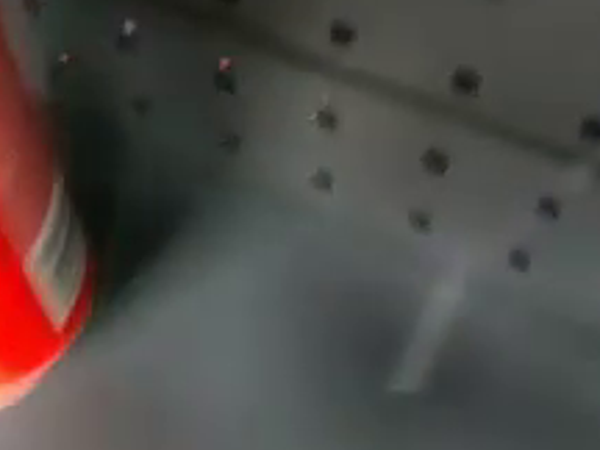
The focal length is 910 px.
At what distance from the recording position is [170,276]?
245mm

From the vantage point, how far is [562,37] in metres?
0.17

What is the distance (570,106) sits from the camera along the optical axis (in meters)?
0.18

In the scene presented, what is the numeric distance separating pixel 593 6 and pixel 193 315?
12.8 centimetres

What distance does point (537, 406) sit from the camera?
231 mm

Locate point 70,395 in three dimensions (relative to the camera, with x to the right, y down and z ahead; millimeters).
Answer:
(-59, 44, 229)

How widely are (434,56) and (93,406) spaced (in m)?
0.12

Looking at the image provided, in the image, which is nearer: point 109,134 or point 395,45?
point 395,45

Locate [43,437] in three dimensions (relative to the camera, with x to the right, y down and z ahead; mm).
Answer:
(-64, 53, 224)

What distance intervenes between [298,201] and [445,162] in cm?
4.4

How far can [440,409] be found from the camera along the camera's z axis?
230 millimetres

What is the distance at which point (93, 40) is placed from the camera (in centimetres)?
22.2

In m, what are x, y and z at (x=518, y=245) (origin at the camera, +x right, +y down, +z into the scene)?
(0.052, 0.005, 0.221)

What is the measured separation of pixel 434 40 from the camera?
7.20 inches

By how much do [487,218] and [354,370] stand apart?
0.172 ft

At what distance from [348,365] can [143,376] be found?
5.3cm

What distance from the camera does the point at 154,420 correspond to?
8.92 inches

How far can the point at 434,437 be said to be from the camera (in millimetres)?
226

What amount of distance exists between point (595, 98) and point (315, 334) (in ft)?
0.32
